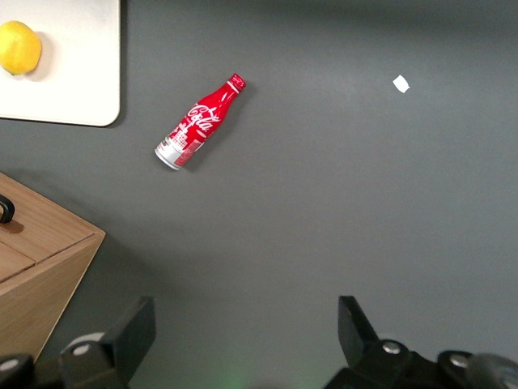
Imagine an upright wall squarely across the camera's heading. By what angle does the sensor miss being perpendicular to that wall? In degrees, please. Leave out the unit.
10

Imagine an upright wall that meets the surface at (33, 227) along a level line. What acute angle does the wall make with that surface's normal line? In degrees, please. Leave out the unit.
89

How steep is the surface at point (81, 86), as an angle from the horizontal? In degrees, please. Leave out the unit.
2

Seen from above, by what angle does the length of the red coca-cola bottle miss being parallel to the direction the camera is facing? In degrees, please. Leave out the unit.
40

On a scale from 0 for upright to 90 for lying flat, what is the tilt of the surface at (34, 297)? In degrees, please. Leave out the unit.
0

